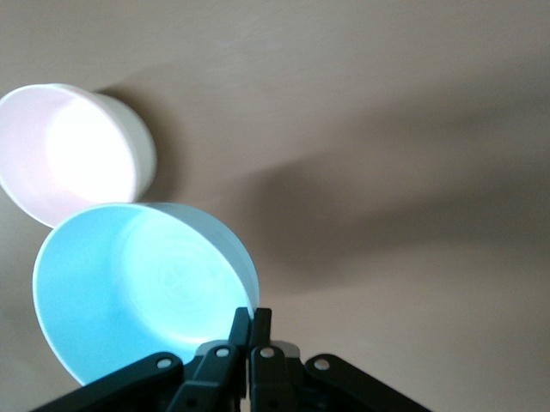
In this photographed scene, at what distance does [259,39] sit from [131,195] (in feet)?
0.506

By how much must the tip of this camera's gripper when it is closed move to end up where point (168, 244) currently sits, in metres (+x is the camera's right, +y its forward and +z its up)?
(-0.051, 0.024, 0.039)

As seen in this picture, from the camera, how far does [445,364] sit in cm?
30.2

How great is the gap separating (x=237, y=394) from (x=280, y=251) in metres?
0.185

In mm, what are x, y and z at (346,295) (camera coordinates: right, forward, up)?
(63, 301, -80)

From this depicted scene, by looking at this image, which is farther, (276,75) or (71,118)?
(71,118)

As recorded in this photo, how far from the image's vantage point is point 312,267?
11.78 inches

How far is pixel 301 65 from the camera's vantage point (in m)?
0.242

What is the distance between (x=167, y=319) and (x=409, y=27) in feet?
0.794

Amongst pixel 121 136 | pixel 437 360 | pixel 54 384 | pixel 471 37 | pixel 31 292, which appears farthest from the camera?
pixel 54 384

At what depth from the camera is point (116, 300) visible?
0.192 m

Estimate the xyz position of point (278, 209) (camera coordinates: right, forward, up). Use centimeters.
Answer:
(0.1, 28.7, -0.1)

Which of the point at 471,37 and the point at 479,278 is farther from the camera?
the point at 479,278

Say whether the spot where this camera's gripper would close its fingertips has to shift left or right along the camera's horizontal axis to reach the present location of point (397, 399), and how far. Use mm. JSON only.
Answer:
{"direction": "right", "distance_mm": 45}

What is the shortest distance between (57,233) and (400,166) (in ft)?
0.729

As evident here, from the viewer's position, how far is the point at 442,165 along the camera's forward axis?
24.3cm

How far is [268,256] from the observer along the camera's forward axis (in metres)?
0.306

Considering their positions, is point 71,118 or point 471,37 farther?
point 71,118

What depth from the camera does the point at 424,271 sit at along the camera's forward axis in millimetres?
275

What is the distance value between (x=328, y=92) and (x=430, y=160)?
0.296 feet

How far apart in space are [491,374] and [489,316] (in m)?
0.063

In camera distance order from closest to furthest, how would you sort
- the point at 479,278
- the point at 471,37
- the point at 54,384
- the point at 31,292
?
the point at 471,37 → the point at 479,278 → the point at 31,292 → the point at 54,384

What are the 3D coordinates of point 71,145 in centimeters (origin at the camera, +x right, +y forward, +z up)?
(-18.3, 29.3, 5.5)

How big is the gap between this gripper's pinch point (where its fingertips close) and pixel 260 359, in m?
0.051

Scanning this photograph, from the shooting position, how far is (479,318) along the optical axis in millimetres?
278

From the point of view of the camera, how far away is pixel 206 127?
0.907ft

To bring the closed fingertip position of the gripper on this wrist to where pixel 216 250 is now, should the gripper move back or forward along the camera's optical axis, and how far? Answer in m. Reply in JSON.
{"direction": "back", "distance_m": 0.020}
